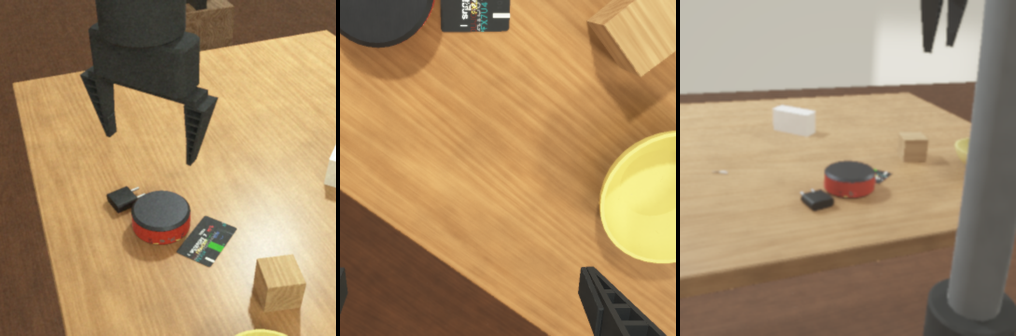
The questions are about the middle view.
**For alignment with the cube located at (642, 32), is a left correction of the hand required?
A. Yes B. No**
B.

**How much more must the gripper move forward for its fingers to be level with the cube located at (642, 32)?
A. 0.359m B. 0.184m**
B.

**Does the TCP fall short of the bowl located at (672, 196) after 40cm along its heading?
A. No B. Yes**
A.

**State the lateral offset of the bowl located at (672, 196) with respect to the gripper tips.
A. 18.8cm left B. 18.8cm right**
B.

